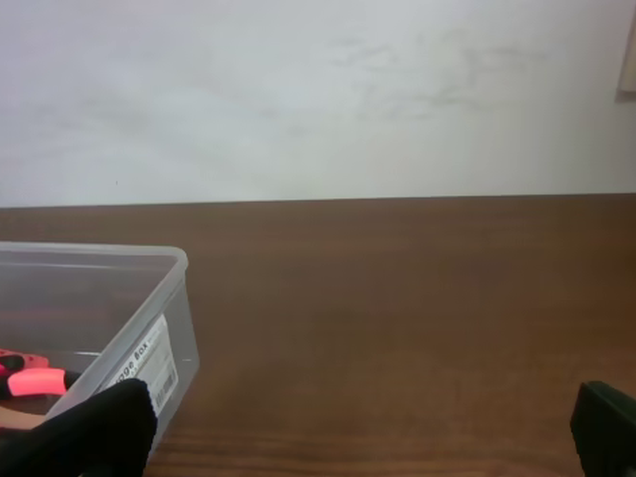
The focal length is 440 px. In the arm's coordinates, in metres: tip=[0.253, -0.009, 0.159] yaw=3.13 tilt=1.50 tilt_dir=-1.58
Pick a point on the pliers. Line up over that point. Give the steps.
Pliers: pixel (2, 385)
Where the gripper would land: below the picture
Gap right in the picture ≈ -0.248 m
Gap up in the picture ≈ 0.144 m
Picture right, in the arm's axes = (cos(yaw), sin(yaw)) = (cos(3.13), sin(3.13)) = (-1.000, 0.012)
Picture up, in the arm's axes = (-sin(yaw), cos(yaw)) = (-0.012, -1.000)
Move = gap right × picture right + gap up × picture up = -0.248 × (-1.000, 0.012) + 0.144 × (-0.012, -1.000) = (0.246, -0.147) m
New position = tip + move = (0.253, -0.009) + (0.246, -0.147) = (0.499, -0.156) m
Length of the move = √(0.246² + (-0.147)²) = 0.287 m
Lined up before moving (within 0.02 m)? 0.287 ≥ 0.02, so no
